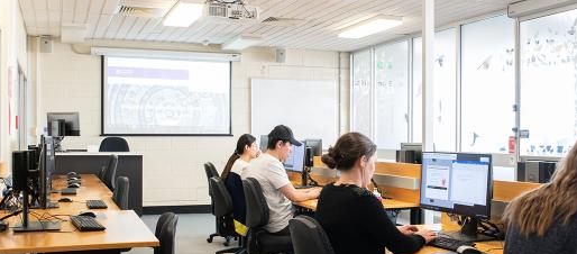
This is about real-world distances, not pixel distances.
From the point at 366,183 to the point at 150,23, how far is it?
5.65 meters

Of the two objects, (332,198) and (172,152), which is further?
(172,152)

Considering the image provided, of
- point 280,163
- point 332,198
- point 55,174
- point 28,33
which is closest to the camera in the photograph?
point 332,198

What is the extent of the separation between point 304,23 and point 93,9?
244 centimetres

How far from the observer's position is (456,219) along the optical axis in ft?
11.4

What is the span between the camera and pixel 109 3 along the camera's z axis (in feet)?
22.0

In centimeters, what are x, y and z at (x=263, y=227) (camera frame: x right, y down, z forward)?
(-18, 73, 458)

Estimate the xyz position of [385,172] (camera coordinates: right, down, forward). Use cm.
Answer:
(78, 36, 504)

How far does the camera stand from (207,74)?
9.94 m

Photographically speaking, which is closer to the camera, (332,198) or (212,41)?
(332,198)

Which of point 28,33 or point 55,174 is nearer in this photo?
point 55,174

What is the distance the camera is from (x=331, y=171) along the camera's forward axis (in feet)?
20.2

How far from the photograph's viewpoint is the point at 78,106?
9287mm

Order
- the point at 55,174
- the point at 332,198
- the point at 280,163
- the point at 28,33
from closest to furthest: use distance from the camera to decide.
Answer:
the point at 332,198, the point at 280,163, the point at 55,174, the point at 28,33

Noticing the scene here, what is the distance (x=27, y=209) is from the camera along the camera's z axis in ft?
10.7

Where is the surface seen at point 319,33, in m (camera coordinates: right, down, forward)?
(0.42, -1.27, 8.61)

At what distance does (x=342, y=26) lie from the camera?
8.02m

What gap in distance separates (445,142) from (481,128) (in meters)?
0.71

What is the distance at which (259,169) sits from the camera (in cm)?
469

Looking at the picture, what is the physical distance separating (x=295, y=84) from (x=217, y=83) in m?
1.27

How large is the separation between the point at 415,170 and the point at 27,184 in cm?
268

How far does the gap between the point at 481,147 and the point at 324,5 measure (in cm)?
249

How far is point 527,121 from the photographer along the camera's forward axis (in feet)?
21.6
